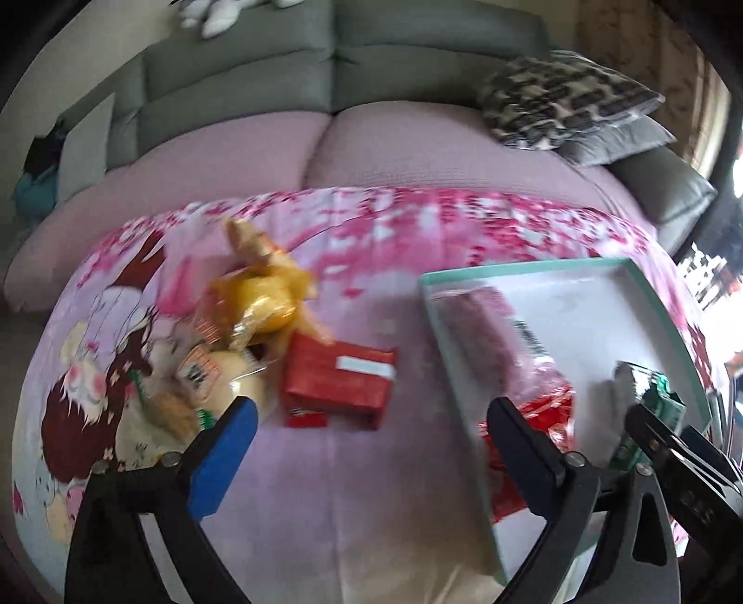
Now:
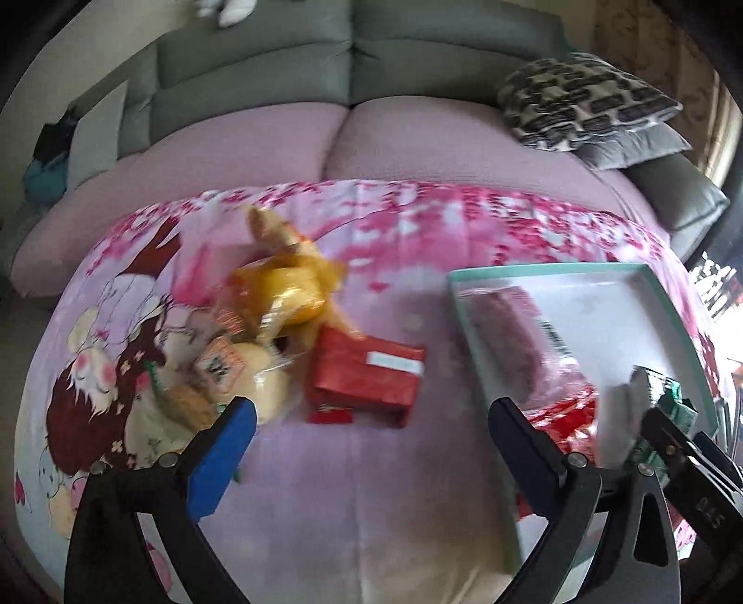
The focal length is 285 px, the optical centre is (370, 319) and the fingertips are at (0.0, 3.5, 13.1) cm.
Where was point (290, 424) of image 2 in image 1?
[267, 429]
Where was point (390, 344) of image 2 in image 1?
[361, 349]
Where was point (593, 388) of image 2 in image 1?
[570, 386]
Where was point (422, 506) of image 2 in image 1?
[399, 508]
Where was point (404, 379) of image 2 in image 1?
[374, 383]
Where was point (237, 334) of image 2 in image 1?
[214, 343]
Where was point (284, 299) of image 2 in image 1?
[255, 308]
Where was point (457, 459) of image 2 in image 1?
[432, 461]
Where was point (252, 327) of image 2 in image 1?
[227, 335]
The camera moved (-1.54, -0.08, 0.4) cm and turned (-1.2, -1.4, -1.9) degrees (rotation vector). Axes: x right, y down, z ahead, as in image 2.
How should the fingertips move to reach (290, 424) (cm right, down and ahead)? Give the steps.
Same point in image 1: (267, 429)
Lens distortion: too large to triangulate
Depth by eye ~ 18.0 cm
Right of the camera ~ -5.5 cm
Down from the camera ~ 7.2 cm
Offset = (right, down, depth) - fingertips = (-5.5, 7.2, 18.0) - (0.0, 3.5, 13.1) = (-5.5, 3.7, 4.9) cm
If I closed now, would that point be between the fingertips? no
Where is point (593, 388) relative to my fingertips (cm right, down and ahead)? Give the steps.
Same point in image 1: (570, 386)
Lens distortion: too large to triangulate
Depth by eye ~ 13.8 cm
Right of the camera ~ 14.3 cm
Down from the camera ~ 4.5 cm
Offset = (right, down, depth) - fingertips = (14.3, 4.5, 13.8) - (0.0, 3.5, 13.1) = (14.3, 1.0, 0.7) cm
If I closed now, would that point be between the fingertips? no
